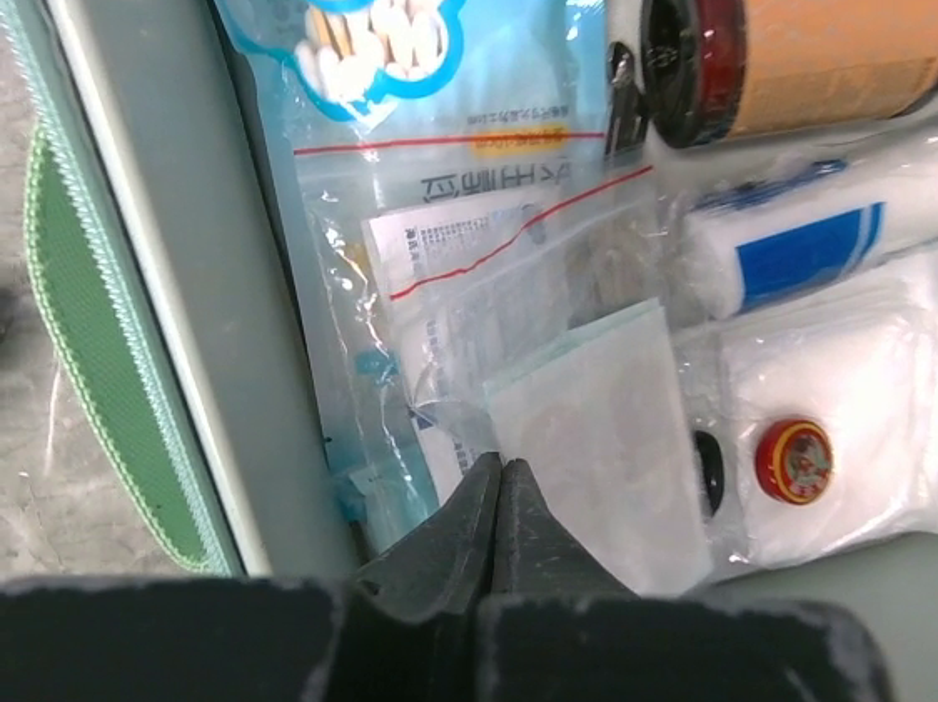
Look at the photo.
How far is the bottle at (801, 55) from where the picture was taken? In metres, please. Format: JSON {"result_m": 0.143}
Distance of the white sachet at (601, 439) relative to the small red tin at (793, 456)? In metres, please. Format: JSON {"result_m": 0.066}
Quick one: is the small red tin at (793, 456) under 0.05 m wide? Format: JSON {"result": true}
